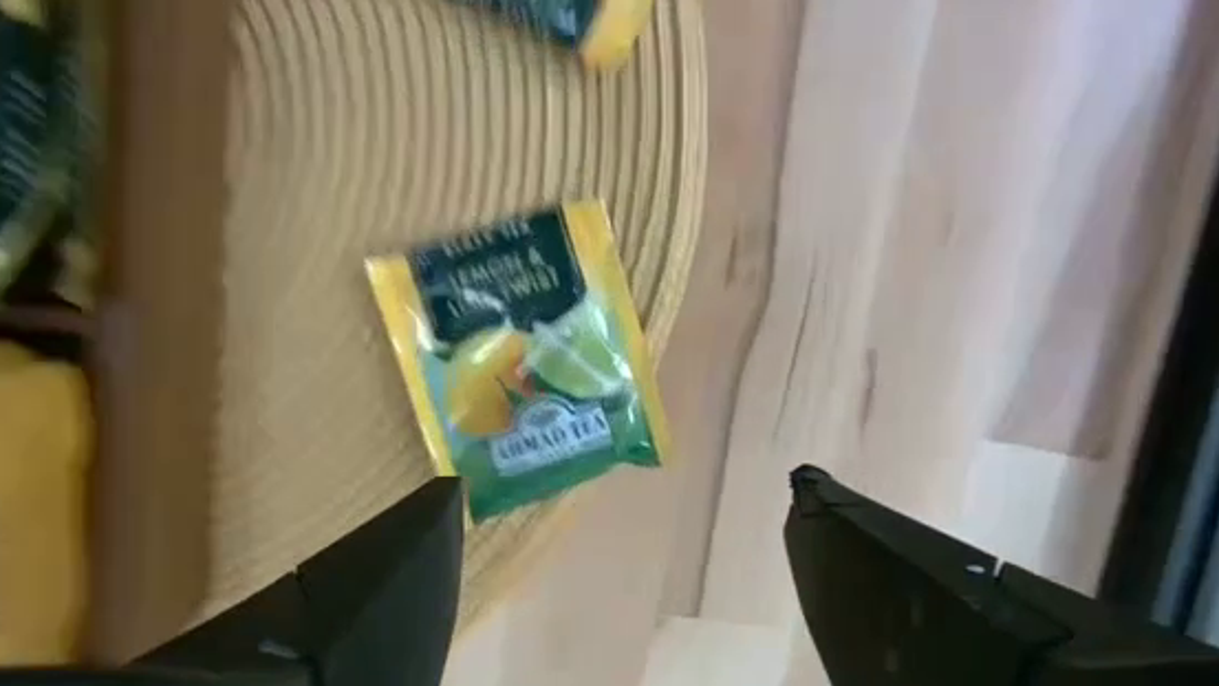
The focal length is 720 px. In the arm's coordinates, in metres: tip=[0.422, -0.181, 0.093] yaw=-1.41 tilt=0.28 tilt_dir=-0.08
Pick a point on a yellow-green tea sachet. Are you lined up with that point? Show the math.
Yellow-green tea sachet: at (516, 362)
Where the gripper would land: (589, 433)
Offset right in the image ≈ -0.019 m
Offset up in the image ≈ 0.018 m
Image right, in the arm's axes = (cos(yaw), sin(yaw)) = (cos(-1.41), sin(-1.41)) = (0.160, -0.987)
Image up, in the arm's axes = (-sin(yaw), cos(yaw)) = (0.987, 0.160)
Move = offset right * image right + offset up * image up = -0.019 * (0.160, -0.987) + 0.018 * (0.987, 0.160) = (0.015, 0.022) m
New position = tip + move = (0.422, -0.181) + (0.015, 0.022) = (0.437, -0.159) m
Distance to move = sqrt(0.015^2 + 0.022^2) = 0.027 m
Lined up (within 0.02 m)? 0.027 >= 0.02, so no
